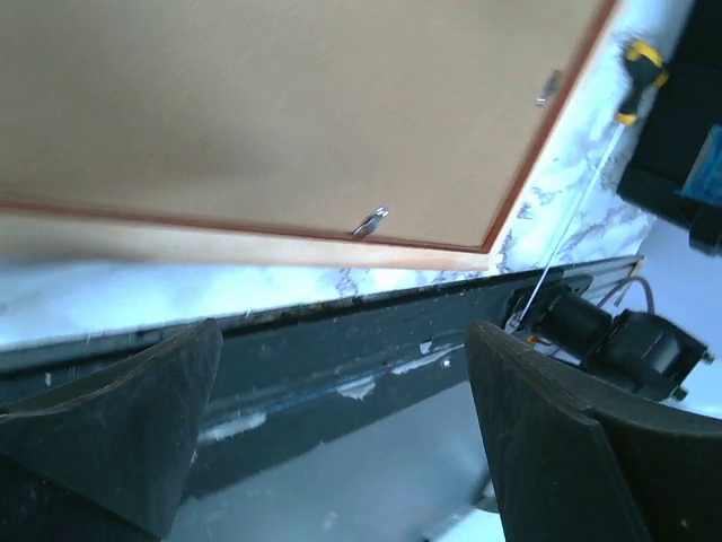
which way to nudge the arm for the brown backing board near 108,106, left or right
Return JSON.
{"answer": "left"}
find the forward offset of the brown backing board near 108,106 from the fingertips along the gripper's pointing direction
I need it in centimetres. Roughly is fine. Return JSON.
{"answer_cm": 4}
